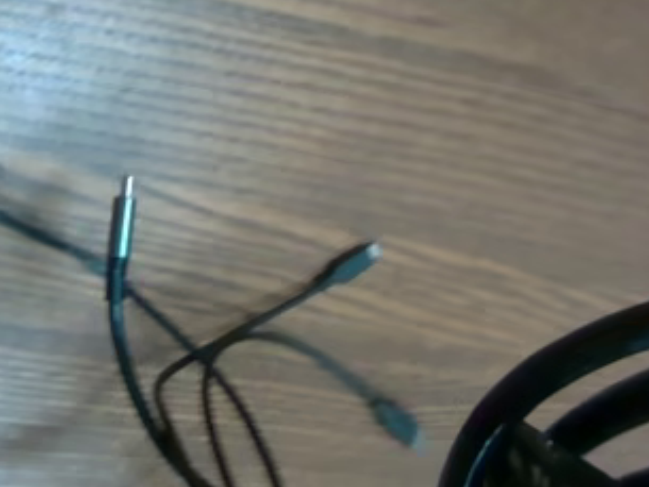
The point at column 560, row 256 appears at a camera distance of 18.3 inches.
The point at column 592, row 262 lies at roughly 19.0 inches from the camera.
The depth of the point at column 62, row 256 is 11.2 inches.
The point at column 41, row 3 has a depth from the camera of 10.2 inches.
Measured from the camera, the point at column 47, row 18 is 10.3 inches away.
